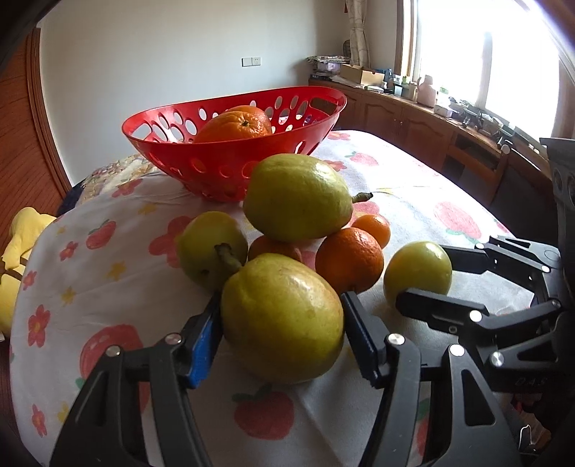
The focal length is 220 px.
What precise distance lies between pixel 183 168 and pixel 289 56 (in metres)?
2.170

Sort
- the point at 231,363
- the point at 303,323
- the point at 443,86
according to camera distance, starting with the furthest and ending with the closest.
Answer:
1. the point at 443,86
2. the point at 231,363
3. the point at 303,323

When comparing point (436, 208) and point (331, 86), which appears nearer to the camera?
point (436, 208)

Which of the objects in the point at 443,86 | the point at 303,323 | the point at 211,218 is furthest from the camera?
the point at 443,86

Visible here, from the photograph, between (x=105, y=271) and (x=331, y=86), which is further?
(x=331, y=86)

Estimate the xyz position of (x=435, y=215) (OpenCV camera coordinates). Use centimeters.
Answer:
(17.9, -2.6, 22.0)

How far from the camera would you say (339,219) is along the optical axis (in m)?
0.129

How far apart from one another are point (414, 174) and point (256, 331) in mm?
327

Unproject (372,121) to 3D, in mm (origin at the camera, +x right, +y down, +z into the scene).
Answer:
(635, -856, 1378)

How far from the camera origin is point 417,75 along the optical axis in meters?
1.238

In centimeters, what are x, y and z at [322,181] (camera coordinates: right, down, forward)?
(2.0, -3.0, 11.6)

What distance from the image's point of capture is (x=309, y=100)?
0.263 metres

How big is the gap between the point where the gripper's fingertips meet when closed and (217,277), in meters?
0.044

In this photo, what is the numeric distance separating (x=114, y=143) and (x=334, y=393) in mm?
2218

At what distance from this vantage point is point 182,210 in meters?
0.223

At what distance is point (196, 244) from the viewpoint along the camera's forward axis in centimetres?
12.8

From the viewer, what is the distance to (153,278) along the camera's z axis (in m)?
0.159

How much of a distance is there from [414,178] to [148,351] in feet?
1.166

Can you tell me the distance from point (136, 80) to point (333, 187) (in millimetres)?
2043

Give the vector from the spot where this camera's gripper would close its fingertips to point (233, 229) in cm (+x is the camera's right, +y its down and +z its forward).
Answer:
(-3.4, -4.0, 0.8)

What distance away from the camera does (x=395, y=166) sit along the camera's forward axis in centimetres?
30.4

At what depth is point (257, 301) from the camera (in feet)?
0.280

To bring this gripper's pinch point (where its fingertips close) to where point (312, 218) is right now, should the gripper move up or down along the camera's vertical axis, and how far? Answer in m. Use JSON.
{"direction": "up", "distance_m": 0.045}

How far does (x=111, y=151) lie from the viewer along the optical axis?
1418 mm

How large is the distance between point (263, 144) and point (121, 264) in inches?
6.69

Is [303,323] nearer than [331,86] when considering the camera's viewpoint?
Yes

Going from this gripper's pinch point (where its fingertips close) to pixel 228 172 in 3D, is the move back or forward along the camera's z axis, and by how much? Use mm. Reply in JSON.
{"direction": "forward", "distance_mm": 35}
